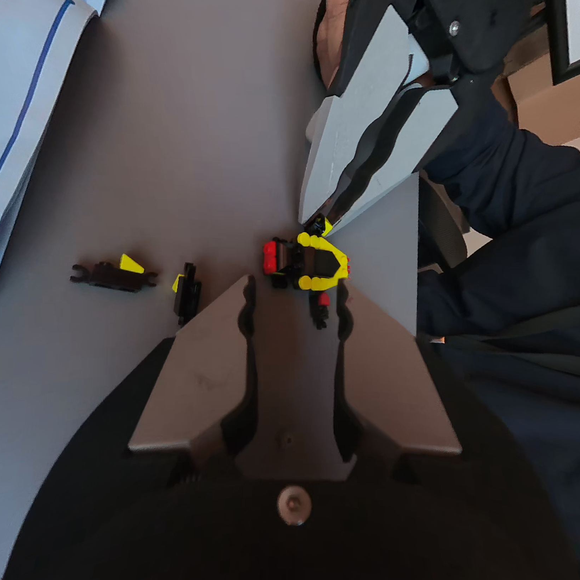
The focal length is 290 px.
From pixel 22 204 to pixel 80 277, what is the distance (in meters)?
0.029

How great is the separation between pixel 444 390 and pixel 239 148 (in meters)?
0.159

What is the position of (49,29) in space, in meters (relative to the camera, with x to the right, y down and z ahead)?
(-0.078, -0.083, 0.100)

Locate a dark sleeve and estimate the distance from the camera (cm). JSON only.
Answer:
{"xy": [517, 193], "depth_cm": 35.0}

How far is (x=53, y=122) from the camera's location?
11.3 cm

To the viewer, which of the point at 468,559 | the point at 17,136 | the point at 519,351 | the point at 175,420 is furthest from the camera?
the point at 519,351

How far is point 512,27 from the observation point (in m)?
0.151

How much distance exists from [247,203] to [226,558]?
0.153m

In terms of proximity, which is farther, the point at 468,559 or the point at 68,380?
the point at 68,380

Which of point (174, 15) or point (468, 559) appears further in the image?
point (174, 15)

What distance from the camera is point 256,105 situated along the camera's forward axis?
0.183 m

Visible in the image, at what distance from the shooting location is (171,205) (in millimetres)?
136

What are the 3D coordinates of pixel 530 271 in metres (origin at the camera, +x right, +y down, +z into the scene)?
(0.265, -0.020, 0.309)

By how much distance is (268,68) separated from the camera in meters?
0.196

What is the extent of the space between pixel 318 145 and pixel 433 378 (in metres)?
0.128

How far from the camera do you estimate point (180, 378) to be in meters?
0.078

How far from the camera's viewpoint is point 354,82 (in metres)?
0.141

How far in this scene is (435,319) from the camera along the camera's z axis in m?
0.337
